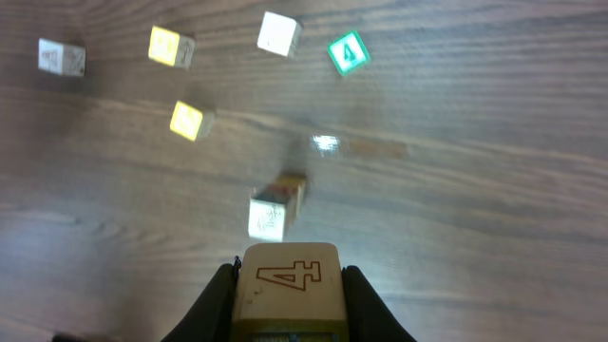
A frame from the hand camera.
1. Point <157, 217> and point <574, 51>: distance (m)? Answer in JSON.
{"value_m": 0.457}
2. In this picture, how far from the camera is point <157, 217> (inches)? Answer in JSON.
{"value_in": 15.0}
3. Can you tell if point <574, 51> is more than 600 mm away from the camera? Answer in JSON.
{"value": false}
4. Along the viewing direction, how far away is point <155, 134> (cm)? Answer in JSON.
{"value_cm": 35.4}
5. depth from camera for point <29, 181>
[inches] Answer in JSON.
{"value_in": 16.0}
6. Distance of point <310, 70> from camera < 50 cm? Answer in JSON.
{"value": true}
